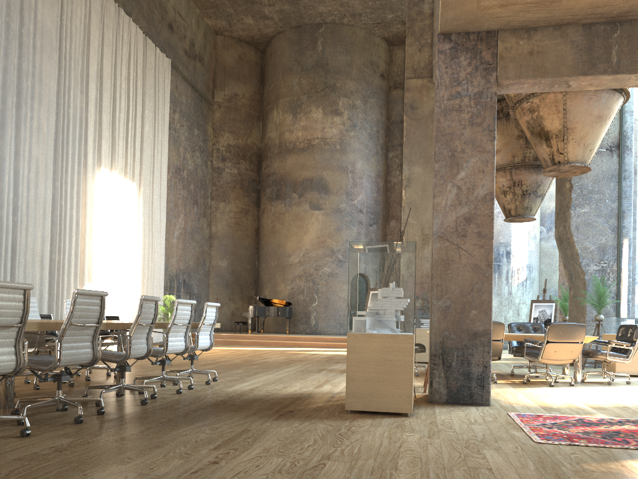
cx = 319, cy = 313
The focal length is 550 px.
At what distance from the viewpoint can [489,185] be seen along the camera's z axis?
18.4 ft

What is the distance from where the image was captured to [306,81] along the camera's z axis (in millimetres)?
19821

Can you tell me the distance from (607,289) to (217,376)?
27.4 ft

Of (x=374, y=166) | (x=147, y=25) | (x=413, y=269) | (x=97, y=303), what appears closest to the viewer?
(x=97, y=303)

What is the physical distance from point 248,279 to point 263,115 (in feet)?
21.5

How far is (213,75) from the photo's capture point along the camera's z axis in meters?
20.6

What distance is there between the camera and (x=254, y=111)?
70.9 feet

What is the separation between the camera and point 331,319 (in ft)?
64.3

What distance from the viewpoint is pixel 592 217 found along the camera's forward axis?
1144 cm

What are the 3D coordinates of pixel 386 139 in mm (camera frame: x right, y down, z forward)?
(2596, -6685, 21030)

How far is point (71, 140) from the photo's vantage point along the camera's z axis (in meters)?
12.2

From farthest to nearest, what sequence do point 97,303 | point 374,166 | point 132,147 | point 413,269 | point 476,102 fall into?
point 413,269 → point 374,166 → point 132,147 → point 476,102 → point 97,303

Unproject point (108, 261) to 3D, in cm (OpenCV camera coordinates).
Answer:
(-527, -130, 1373)

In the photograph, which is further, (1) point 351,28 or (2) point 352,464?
(1) point 351,28

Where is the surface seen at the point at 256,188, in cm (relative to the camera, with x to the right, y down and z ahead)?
(-249, -496, 2176)

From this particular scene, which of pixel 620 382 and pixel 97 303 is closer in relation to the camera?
pixel 97 303

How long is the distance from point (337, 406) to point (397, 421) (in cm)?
90

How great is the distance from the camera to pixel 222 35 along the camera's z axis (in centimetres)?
2075

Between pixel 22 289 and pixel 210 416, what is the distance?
1770mm

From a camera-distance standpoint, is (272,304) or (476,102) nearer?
(476,102)

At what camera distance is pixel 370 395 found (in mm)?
4873

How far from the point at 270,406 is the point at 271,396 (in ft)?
2.22

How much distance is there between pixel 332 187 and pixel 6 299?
17.0 meters
